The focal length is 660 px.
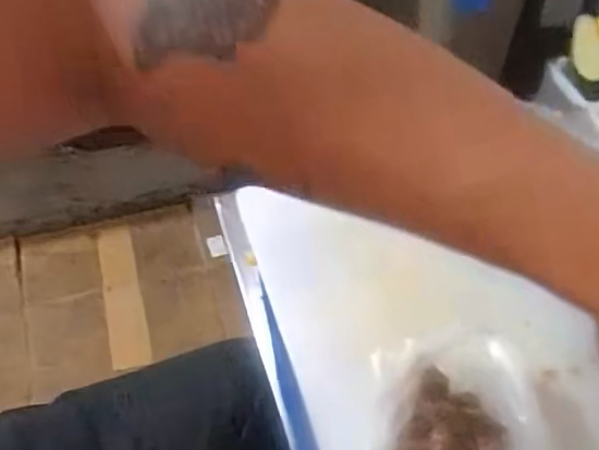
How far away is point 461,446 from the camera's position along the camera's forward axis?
1.421 feet

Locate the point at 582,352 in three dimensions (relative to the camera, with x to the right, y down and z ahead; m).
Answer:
(0.229, 0.104, 0.506)

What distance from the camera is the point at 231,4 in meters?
0.226

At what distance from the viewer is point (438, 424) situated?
44.2 centimetres

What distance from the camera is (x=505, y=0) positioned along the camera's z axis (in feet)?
4.860

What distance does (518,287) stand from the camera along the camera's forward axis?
1.663 ft

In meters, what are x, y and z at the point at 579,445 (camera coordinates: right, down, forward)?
(0.216, 0.170, 0.479)

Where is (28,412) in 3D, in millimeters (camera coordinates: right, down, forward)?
(-234, 165, 611)

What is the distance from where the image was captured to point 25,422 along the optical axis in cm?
60.0

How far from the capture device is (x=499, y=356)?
0.449 m

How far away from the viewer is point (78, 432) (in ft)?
1.948

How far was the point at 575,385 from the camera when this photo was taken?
49.8 cm
